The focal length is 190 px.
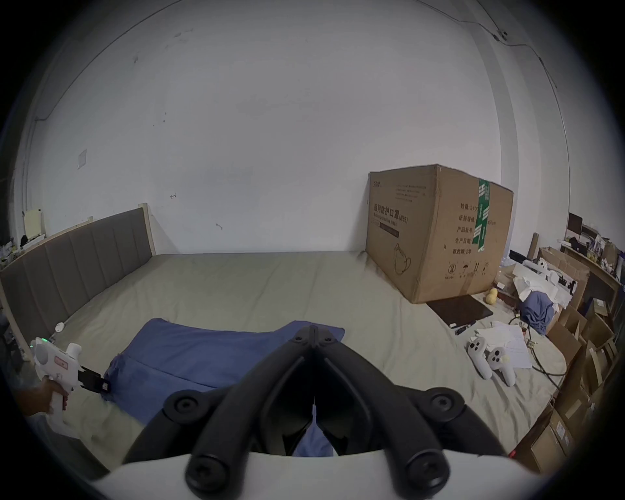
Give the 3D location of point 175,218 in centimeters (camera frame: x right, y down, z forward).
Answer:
(-91.8, -21.6, 101.9)

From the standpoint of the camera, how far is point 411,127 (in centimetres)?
91.5

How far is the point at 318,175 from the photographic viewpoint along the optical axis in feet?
3.32

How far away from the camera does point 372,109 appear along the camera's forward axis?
0.88 m

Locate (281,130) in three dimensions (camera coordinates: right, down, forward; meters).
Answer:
(-0.176, -0.685, 0.907)

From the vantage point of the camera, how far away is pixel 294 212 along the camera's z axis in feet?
3.52

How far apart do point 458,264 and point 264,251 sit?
1.04 m

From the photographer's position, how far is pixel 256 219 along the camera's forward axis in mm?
1073

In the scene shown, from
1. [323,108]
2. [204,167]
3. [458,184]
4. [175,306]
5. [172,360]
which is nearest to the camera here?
[172,360]

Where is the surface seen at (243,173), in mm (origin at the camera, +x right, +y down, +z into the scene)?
(-402, -449, 975)

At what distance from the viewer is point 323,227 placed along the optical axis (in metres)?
1.12

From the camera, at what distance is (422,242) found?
0.57m

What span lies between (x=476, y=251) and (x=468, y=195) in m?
0.23

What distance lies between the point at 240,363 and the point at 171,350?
0.686 ft

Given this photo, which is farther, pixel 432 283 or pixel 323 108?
pixel 323 108

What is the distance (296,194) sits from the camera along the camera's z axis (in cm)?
104.1

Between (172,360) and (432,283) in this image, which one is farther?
(432,283)

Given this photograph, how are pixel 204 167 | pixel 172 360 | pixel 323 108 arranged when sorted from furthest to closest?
pixel 204 167 → pixel 323 108 → pixel 172 360

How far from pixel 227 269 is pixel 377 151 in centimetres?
108.1

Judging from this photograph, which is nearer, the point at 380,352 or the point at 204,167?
the point at 380,352

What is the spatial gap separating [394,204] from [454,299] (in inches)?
19.48

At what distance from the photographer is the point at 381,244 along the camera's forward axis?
36.40 inches

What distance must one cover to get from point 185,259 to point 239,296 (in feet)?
2.07
